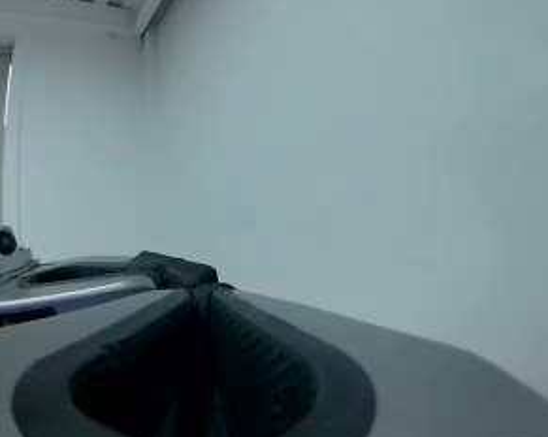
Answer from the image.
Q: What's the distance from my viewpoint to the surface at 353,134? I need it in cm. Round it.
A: 89 centimetres.
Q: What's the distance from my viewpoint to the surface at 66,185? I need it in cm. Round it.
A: 161 centimetres.
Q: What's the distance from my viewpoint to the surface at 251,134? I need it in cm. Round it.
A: 121 centimetres.
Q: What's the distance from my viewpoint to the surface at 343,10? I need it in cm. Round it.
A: 81 centimetres.
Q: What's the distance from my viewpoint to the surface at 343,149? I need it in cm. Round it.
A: 92 centimetres.
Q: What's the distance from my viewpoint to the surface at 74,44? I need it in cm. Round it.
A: 158 centimetres.
